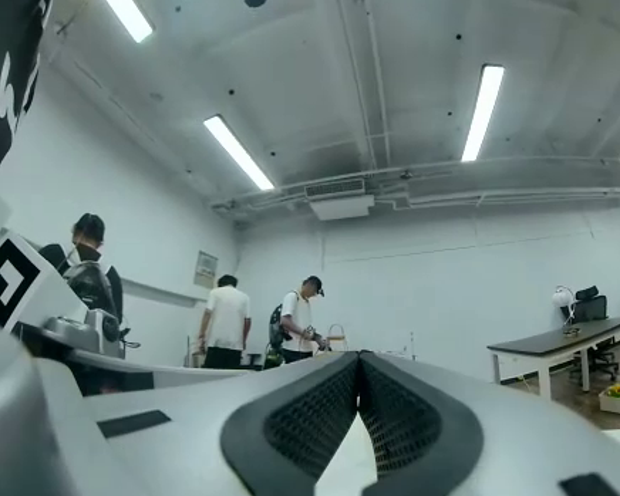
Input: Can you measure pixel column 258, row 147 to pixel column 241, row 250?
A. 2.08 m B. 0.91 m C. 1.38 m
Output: A
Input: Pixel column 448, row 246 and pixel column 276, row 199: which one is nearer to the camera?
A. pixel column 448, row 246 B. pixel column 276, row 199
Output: A
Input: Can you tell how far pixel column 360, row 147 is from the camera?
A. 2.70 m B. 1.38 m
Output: A
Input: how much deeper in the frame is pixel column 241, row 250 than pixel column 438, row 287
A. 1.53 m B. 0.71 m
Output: A
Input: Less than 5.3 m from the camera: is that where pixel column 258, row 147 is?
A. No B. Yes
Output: B
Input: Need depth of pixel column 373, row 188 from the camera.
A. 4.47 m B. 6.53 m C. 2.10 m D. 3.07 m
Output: D
